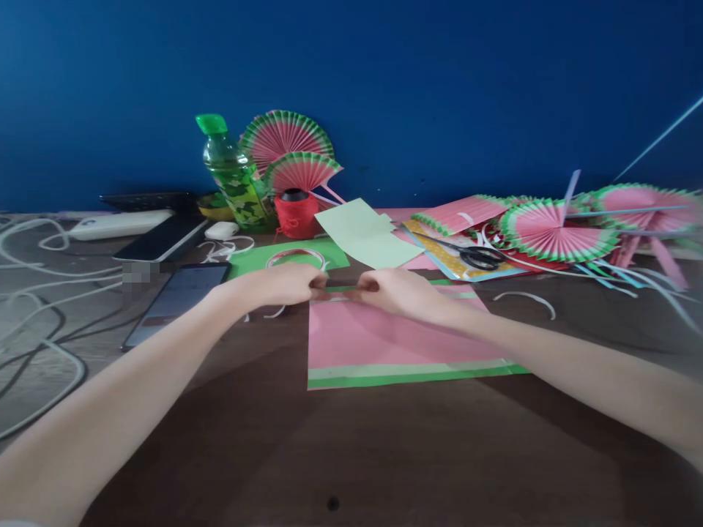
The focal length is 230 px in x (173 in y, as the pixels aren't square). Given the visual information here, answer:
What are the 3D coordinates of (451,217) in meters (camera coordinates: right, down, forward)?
(0.166, -0.101, 0.396)

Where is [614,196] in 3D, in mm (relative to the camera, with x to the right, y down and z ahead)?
(426, -145, 390)

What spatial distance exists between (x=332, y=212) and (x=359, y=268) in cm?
13.5

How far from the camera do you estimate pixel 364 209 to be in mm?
404

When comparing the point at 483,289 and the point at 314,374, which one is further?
the point at 483,289

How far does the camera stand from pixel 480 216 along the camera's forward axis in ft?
1.271

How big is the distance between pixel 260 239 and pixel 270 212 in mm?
65

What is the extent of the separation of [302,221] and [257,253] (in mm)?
99

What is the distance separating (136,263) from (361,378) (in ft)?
1.152

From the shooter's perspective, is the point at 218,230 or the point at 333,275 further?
the point at 218,230

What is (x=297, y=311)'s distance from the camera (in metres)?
0.279

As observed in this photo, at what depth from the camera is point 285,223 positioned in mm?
366

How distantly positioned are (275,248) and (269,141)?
0.212 meters

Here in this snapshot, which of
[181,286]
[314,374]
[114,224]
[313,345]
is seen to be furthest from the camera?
[114,224]

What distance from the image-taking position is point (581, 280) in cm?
31.7

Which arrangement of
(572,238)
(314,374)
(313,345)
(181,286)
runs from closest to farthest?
(314,374) < (313,345) < (181,286) < (572,238)

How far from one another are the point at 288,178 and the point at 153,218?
10.03 inches

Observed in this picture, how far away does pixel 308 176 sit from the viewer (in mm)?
370

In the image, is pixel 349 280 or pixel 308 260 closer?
pixel 349 280

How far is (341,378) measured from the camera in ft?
0.705

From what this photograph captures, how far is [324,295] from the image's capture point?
282 mm

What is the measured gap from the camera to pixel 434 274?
0.329 meters

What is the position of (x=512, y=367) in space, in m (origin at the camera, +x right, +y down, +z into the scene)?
(0.154, 0.133, 0.226)
